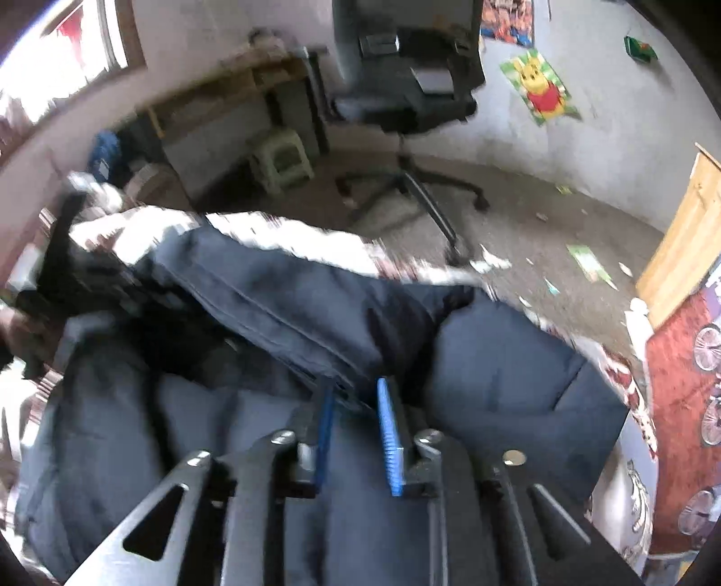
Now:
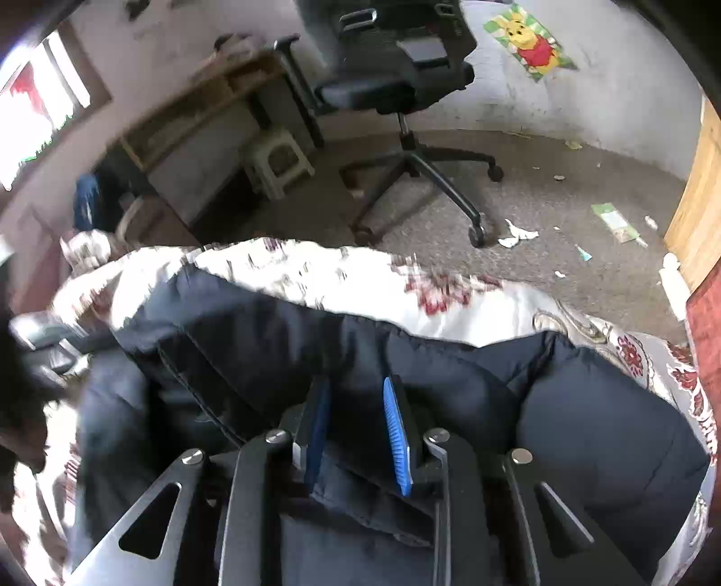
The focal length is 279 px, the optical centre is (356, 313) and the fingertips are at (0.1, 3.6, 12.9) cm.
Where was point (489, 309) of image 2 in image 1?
[429, 276]
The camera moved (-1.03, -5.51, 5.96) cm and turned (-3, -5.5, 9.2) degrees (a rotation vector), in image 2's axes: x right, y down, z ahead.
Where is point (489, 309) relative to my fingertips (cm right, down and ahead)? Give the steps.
Match in image 1: (429, 276)
Lens distortion: small
Without the rotation = (429, 276) rotated by (3, 5.5, -9.2) degrees = (451, 246)
Disparity in y = 246 - 309 = -63 px
Pixels from centre = 246 - 313 = -67 px
Depth = (focal length × move down - pixels from centre × move ahead) / disparity = (279 × (-5.51) - (-67) × 5.96) / (-63) = (-1537.29 - (-399.32)) / (-63) = -1137.97 / (-63) = 18.1 cm
Right of the camera ≈ 9.4 cm
Down from the camera ≈ -0.3 cm
From the fingertips = (right, down, depth) - fingertips = (9.4, -0.3, 18.1) - (0.1, 3.6, 12.9) = (9.3, -3.9, 5.2) cm
Is that point where the fingertips would close? no
